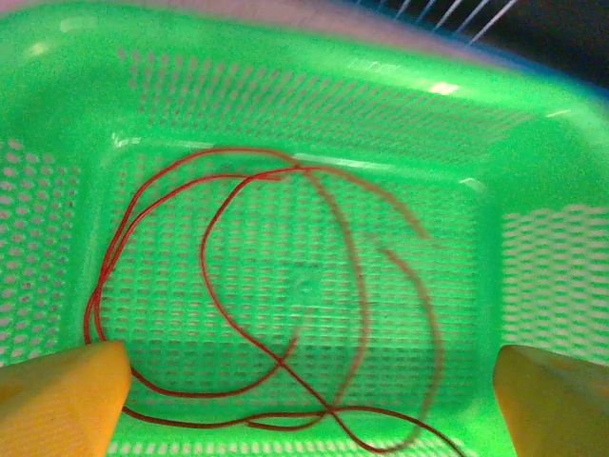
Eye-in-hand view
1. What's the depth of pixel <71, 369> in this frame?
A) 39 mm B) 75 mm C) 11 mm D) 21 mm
B
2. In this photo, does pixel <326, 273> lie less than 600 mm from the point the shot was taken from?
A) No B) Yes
B
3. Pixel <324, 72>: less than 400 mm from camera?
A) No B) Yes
B
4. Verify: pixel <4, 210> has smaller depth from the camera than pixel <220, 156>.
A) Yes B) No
A
